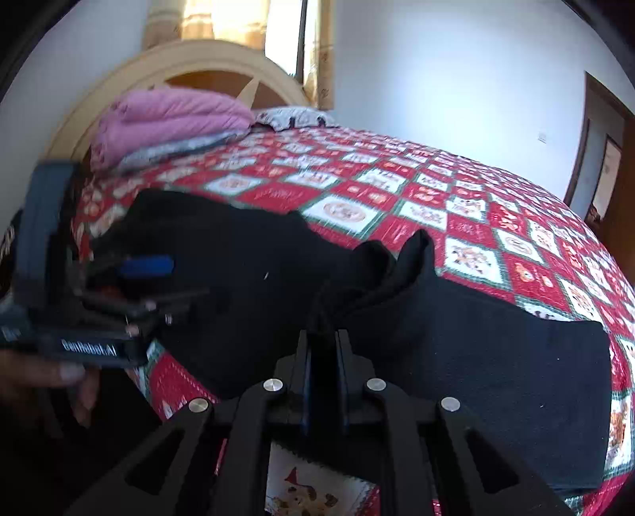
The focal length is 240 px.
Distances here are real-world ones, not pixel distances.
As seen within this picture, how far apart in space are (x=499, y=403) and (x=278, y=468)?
143 mm

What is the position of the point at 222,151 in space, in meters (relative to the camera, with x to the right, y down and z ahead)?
(-0.291, -0.363, 0.620)

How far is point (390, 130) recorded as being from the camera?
1993 millimetres

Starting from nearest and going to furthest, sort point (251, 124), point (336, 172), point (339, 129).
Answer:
point (336, 172), point (251, 124), point (339, 129)

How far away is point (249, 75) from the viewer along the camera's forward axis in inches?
39.31

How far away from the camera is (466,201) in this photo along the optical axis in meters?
0.43

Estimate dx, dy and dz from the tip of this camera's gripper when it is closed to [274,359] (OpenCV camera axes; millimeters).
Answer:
(-30, 19, 19)

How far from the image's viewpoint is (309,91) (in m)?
1.50

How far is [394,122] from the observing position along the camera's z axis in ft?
6.34

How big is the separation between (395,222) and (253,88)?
1361mm

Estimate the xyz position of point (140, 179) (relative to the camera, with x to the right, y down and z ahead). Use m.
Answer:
(-0.421, -0.221, 0.428)

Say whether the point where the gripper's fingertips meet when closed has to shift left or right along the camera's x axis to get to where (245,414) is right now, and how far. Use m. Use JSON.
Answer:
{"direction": "left", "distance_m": 0.023}

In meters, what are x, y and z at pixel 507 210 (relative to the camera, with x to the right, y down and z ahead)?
(0.419, -0.141, 0.412)

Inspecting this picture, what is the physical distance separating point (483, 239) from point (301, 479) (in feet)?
1.17

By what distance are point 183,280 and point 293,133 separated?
0.97 metres

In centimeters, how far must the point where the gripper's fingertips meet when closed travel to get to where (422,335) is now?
6.6

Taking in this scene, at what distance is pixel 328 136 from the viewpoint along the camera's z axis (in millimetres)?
913

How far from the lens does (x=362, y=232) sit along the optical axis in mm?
266

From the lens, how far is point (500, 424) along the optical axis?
10.0cm

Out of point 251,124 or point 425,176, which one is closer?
point 425,176

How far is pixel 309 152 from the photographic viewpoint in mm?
602

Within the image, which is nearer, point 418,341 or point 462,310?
point 418,341

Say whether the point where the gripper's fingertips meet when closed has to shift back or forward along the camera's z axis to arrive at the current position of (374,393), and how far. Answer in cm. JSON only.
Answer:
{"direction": "back", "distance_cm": 5.8}

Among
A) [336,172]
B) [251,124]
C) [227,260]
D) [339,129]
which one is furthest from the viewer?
[339,129]

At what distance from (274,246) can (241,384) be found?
0.12 m

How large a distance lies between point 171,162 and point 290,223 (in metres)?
0.54

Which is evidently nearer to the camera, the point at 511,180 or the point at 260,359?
the point at 260,359
